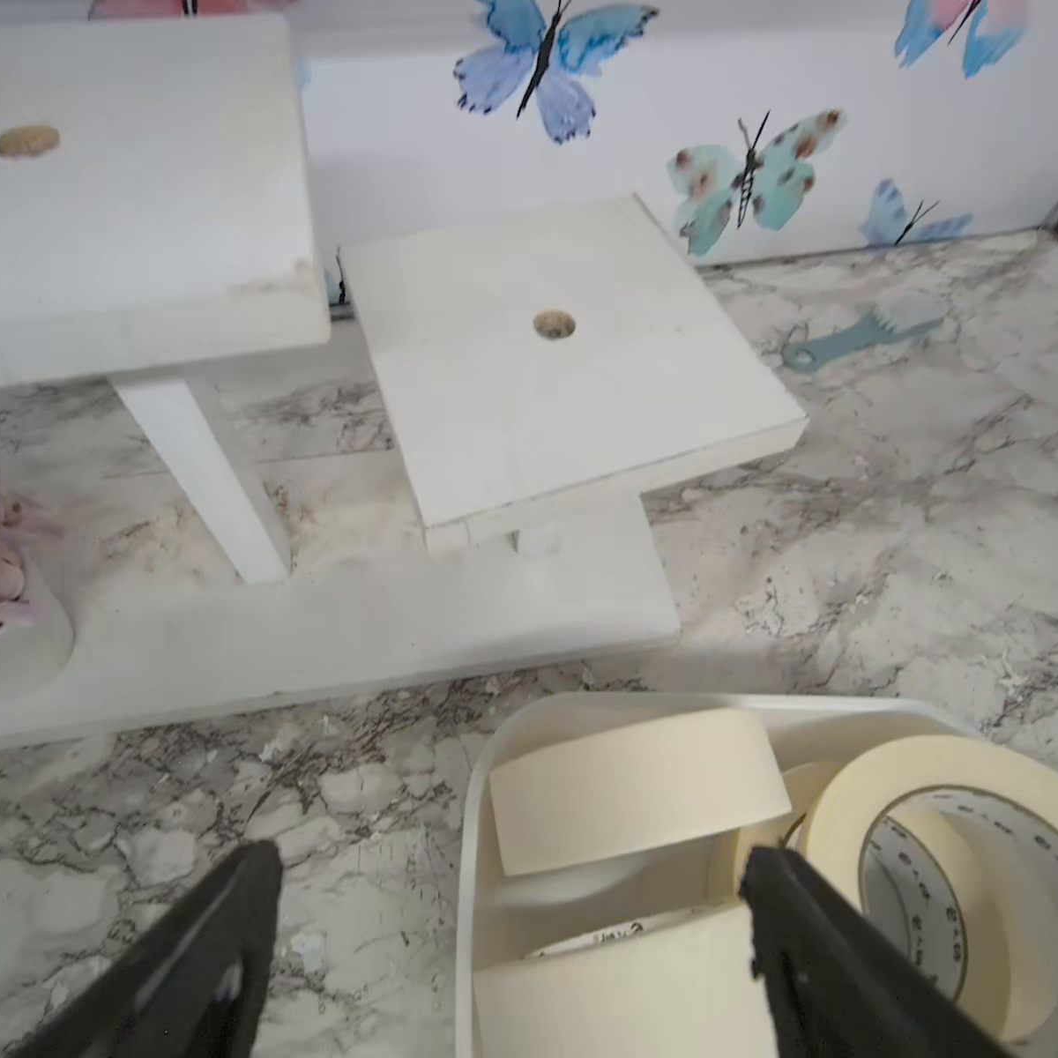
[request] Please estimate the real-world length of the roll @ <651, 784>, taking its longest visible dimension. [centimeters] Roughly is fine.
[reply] 11 centimetres
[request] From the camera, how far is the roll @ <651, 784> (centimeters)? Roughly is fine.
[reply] 20 centimetres
